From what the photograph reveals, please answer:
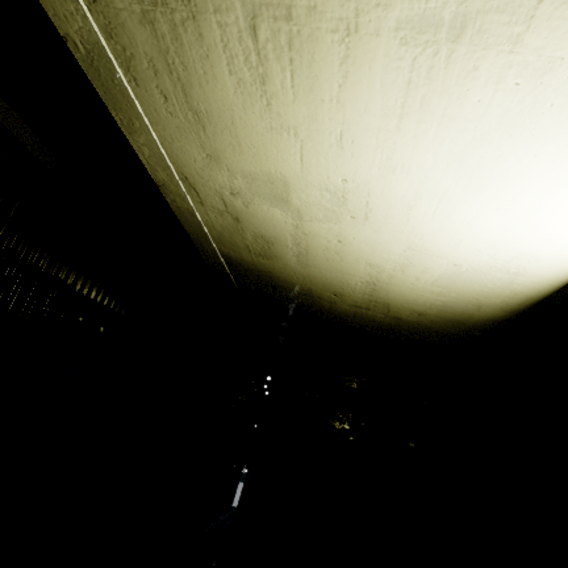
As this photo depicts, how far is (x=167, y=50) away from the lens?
2.30 m

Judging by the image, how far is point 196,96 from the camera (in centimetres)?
258

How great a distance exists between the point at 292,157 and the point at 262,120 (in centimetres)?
36

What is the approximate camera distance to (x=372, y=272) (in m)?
4.32

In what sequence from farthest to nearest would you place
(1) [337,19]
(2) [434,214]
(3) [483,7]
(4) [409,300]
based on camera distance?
(4) [409,300] → (2) [434,214] → (1) [337,19] → (3) [483,7]

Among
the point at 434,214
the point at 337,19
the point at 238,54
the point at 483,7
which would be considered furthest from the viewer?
the point at 434,214

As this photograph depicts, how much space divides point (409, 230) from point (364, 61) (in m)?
1.62

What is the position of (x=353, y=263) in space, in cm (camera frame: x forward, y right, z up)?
(424, 71, 22)

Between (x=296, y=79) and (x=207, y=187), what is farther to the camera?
(x=207, y=187)

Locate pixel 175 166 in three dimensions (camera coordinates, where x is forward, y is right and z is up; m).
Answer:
(3.43, -0.88, 0.97)

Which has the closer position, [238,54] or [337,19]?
[337,19]

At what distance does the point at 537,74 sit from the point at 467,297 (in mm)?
2749

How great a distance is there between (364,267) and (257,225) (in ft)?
3.84

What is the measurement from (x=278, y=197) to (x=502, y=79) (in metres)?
1.88

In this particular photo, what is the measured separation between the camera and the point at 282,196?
3409mm

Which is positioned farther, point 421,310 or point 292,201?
point 421,310

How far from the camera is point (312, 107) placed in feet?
7.85

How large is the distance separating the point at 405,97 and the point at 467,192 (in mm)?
884

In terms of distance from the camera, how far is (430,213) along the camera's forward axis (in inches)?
120

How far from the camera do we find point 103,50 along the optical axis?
7.95 ft

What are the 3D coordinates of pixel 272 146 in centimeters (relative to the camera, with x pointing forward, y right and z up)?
(283, -7, 94)

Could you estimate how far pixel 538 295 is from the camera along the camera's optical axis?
3.78 m

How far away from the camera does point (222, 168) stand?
3268 mm
